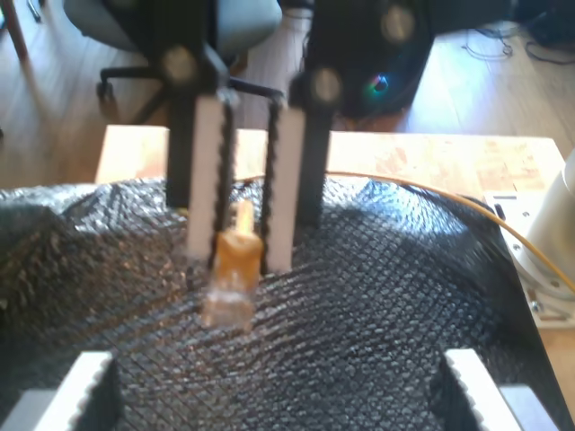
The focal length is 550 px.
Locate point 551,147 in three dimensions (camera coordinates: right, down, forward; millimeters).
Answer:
(356, -98, 749)

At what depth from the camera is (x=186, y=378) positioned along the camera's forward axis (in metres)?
0.422

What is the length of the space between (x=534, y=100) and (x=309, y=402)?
202.0 cm

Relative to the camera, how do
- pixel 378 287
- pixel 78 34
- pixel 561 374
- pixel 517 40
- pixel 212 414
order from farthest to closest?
pixel 517 40 > pixel 78 34 > pixel 561 374 > pixel 378 287 > pixel 212 414

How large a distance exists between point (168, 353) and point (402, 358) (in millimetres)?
187

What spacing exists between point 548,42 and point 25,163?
6.939 feet

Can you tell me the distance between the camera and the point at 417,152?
72.6cm

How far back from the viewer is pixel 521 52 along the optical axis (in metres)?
2.309

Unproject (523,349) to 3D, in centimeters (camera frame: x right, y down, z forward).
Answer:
(19.8, 11.0, 46.7)

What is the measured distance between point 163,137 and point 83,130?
1107mm

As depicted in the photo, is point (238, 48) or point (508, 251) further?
point (238, 48)

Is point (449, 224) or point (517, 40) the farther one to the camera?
point (517, 40)

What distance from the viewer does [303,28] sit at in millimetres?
2194

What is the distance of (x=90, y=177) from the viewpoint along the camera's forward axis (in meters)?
1.589

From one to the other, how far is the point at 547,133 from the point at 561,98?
244mm

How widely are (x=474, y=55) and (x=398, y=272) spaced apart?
2.019 m

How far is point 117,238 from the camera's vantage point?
1.604 feet

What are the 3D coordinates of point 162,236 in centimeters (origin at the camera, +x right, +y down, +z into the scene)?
(-11.4, 1.5, 49.3)

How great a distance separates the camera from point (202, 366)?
0.428 metres

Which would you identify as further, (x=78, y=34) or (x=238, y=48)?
(x=78, y=34)

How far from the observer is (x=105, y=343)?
1.428 ft

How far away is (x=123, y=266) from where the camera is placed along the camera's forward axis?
1.556ft

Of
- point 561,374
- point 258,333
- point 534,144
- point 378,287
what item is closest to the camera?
point 258,333
